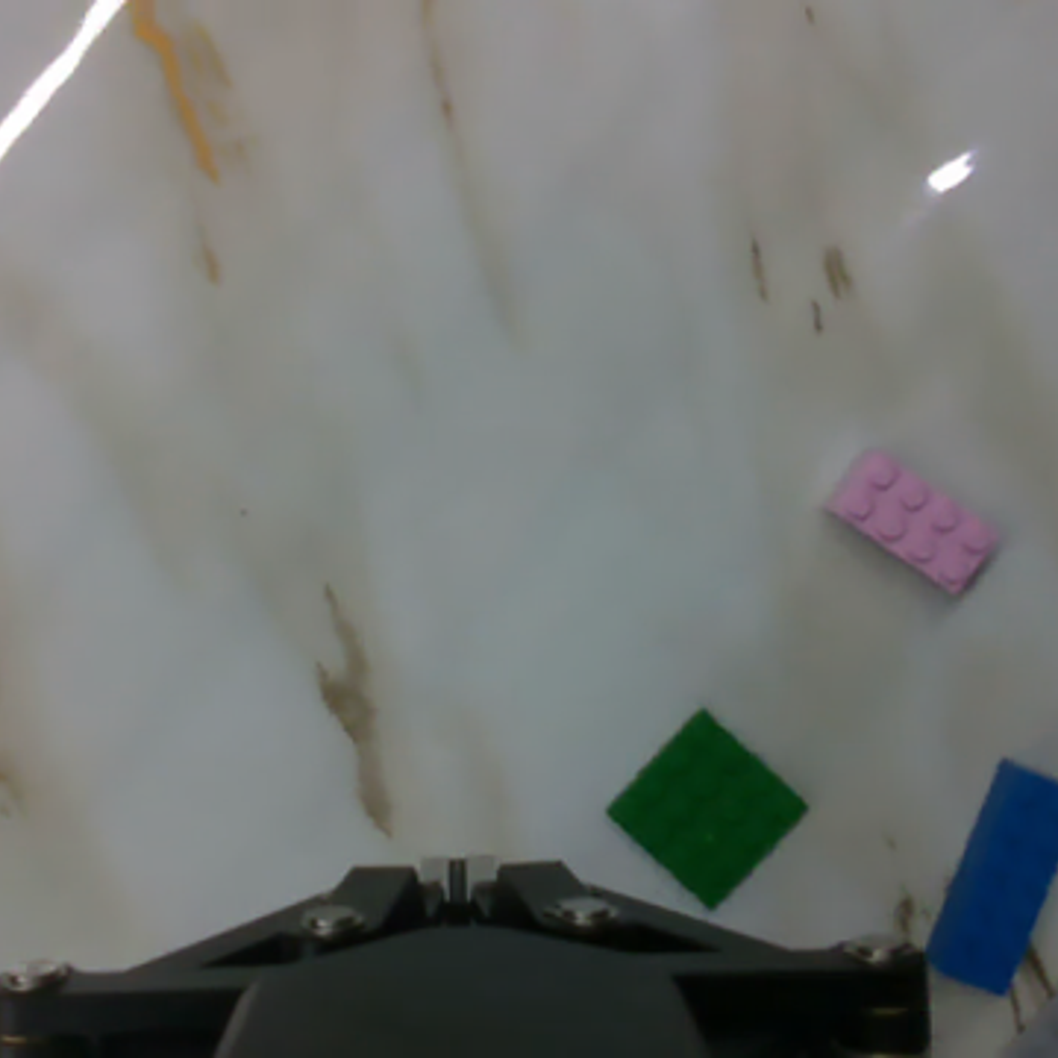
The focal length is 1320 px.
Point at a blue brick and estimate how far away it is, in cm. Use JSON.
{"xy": [1033, 806], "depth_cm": 29.0}
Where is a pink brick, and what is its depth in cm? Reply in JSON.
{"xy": [889, 501], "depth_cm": 28.7}
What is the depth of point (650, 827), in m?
0.297
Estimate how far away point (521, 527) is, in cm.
29.7
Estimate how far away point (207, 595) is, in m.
0.299
